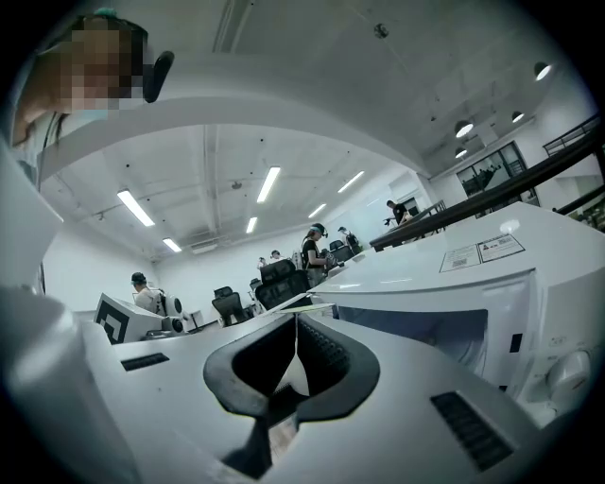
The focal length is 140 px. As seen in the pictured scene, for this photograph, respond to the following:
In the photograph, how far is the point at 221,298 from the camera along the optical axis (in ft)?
7.06

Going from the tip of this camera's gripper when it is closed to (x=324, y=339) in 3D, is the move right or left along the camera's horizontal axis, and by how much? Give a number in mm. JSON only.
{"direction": "right", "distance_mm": 22}

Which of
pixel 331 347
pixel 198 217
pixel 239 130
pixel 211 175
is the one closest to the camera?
pixel 331 347

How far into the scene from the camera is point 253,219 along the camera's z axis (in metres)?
4.46

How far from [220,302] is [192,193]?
8.258ft

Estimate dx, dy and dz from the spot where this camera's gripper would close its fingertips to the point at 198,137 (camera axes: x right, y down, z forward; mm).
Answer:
(-1592, -1686, 1546)

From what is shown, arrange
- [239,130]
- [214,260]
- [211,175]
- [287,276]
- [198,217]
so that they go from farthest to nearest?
[214,260]
[198,217]
[211,175]
[239,130]
[287,276]

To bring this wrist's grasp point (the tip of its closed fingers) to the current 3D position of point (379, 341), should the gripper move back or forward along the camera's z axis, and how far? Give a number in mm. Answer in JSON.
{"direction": "back", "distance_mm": 46}

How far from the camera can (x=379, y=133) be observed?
1.68m

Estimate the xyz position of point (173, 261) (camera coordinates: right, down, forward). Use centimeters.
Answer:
(-443.4, 70.5, 400.3)

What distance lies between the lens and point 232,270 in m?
4.75

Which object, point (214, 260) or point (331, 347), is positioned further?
point (214, 260)

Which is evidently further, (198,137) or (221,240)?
(221,240)

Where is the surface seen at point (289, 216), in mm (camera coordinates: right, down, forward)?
(-400, -1000, 5543)

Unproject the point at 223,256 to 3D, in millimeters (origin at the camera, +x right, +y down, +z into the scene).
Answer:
(-2758, 556, 4775)

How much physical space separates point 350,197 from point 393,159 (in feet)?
9.57

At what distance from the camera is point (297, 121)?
3.265 feet

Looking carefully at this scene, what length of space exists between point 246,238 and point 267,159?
3.12 meters

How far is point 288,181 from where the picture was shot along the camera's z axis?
13.514 ft

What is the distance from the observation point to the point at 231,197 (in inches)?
146.70

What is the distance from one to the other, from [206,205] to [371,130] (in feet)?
12.98

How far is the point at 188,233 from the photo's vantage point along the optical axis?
4159mm

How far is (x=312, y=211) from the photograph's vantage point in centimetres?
552.3

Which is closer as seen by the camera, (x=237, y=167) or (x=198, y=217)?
(x=237, y=167)

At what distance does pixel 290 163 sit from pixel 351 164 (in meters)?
2.21

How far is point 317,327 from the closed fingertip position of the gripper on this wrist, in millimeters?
29

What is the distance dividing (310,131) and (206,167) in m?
2.28
